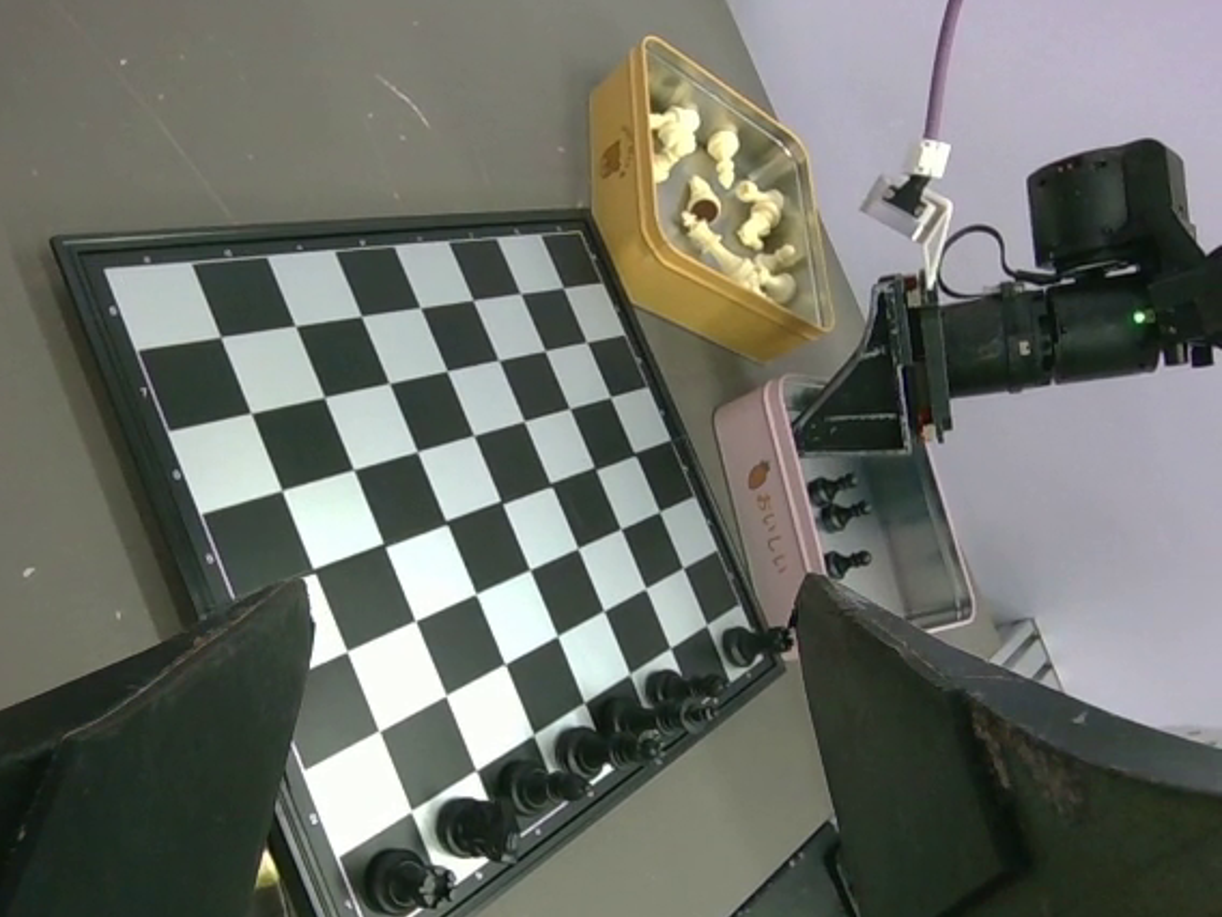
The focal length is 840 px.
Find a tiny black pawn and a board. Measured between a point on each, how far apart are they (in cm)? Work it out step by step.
Tiny black pawn: pixel (474, 825), depth ~ 33.9 cm
Board: pixel (411, 416), depth ~ 40.2 cm
Gap in the image plane ~ 17.4 cm
Depth gap = 40.2 - 33.9 = 6.3 cm
Total distance = sqrt(gap in the image plane**2 + depth gap**2) = sqrt(17.4**2 + 6.3**2) = 18.5 cm
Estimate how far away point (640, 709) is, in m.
0.416
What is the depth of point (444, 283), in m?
0.441
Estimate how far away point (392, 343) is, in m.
0.408
